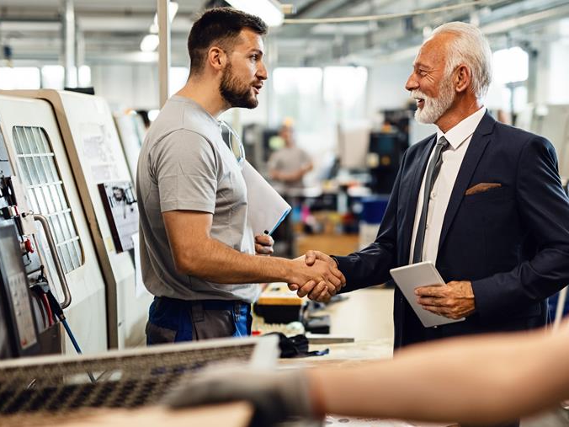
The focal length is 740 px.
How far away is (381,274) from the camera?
2415 mm

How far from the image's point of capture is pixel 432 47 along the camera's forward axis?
7.41 feet

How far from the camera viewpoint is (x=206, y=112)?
2.24 meters

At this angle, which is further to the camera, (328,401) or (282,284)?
(282,284)

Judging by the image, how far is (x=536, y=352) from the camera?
0.92 m

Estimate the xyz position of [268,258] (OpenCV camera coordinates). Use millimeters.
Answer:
(-45, 130, 2119)

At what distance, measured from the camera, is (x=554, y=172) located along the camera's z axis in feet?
6.70

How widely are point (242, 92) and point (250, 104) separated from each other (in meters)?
0.05

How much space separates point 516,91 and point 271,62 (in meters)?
4.28

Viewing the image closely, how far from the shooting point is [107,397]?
1.06m

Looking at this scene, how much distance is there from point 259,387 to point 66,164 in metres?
2.28

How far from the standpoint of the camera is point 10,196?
78.6 inches

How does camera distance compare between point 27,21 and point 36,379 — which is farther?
point 27,21

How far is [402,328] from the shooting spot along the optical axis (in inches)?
88.1

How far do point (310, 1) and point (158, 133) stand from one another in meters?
8.20

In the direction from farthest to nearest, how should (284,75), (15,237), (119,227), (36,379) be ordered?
(284,75) > (119,227) > (15,237) > (36,379)

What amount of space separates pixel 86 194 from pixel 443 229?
152 cm

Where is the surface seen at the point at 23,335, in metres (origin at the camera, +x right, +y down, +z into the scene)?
(-0.49, 0.23, 1.40)

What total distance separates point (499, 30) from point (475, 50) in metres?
7.30

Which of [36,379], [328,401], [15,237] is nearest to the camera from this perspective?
[328,401]

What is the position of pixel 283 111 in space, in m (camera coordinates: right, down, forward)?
(-0.03, -2.35, 17.04)

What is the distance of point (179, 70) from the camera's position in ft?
51.3
